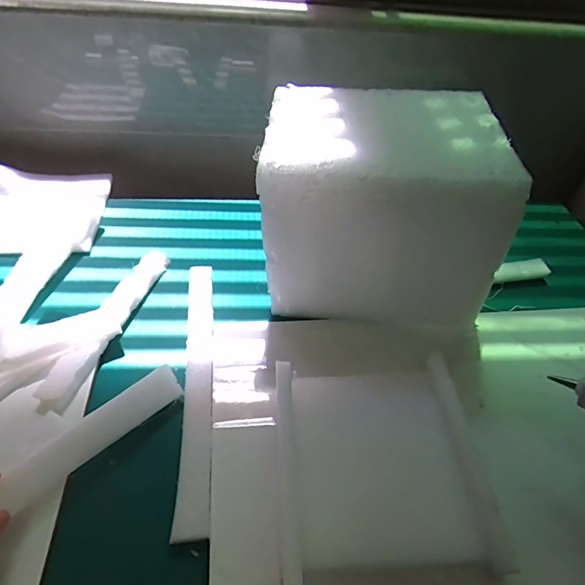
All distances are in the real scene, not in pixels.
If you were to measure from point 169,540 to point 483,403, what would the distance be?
33.8 cm

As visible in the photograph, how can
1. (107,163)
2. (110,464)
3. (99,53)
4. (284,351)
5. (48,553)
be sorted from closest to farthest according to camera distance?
(48,553), (110,464), (284,351), (107,163), (99,53)

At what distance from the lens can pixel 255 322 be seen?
0.528m

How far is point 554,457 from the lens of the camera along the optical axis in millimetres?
430

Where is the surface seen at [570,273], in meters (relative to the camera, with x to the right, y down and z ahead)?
(0.403, -0.028, 0.613)

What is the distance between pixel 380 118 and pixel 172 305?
12.97 inches

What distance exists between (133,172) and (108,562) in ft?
2.120

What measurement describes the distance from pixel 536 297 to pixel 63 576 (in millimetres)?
609

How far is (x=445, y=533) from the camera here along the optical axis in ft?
1.151

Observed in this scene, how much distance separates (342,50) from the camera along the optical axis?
2.544 ft

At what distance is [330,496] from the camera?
36.1 cm

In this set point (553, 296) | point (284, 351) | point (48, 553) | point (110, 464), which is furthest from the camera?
point (553, 296)

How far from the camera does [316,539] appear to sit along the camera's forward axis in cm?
33.8

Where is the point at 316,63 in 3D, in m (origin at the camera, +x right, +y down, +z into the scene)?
(0.045, -0.440, 0.814)

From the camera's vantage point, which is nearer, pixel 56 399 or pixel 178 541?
pixel 178 541

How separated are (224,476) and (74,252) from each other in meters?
0.380

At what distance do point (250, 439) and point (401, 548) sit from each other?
0.153m

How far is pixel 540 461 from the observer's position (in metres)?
0.428

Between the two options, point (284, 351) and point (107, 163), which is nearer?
point (284, 351)

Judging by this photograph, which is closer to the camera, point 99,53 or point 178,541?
point 178,541

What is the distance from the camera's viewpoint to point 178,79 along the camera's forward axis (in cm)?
102.7

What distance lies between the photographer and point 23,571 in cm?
33.5

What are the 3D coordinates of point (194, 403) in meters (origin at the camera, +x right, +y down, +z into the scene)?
(-0.100, 0.115, 0.436)
